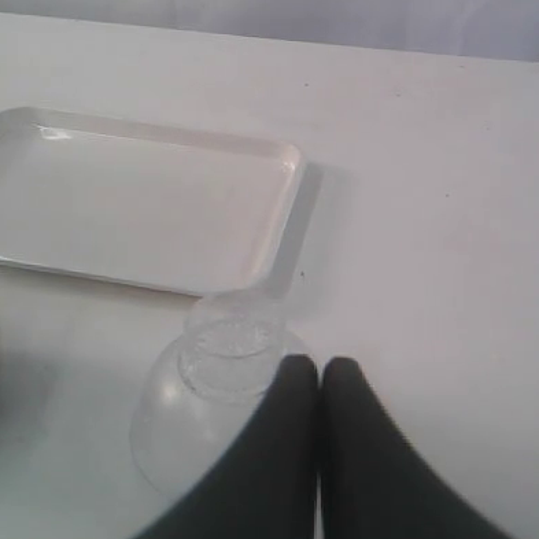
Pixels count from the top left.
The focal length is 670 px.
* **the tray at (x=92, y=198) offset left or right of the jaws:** 14.7 cm left
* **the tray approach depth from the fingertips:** 34.5 cm
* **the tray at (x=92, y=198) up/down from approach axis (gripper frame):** 5.6 cm down
